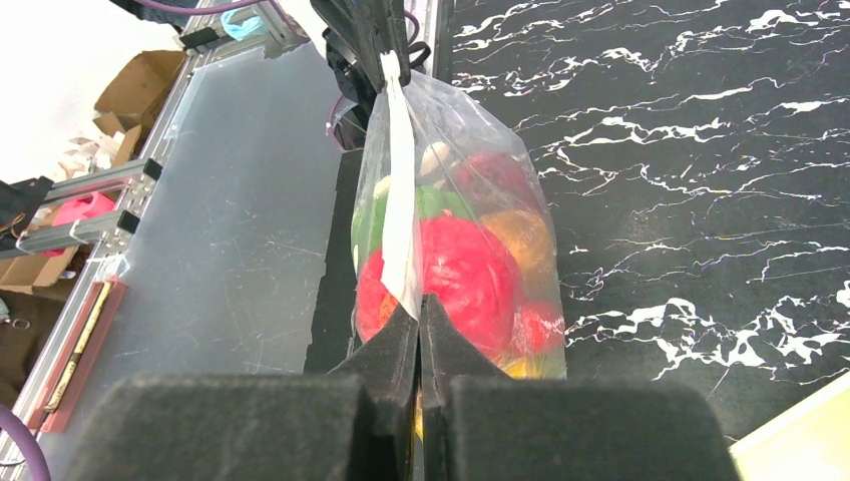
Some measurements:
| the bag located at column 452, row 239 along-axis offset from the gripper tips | 31 mm |
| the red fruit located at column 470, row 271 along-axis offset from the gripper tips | 19 mm |
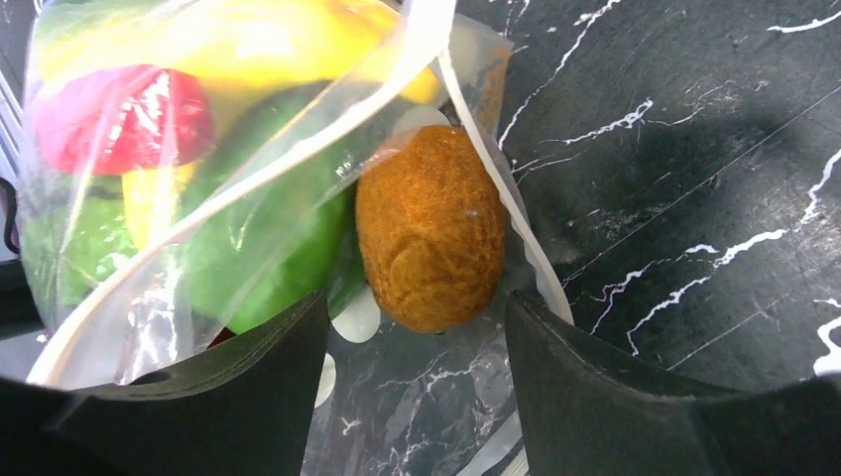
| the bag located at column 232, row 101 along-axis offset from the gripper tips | 30 mm |
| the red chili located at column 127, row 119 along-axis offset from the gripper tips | 24 mm |
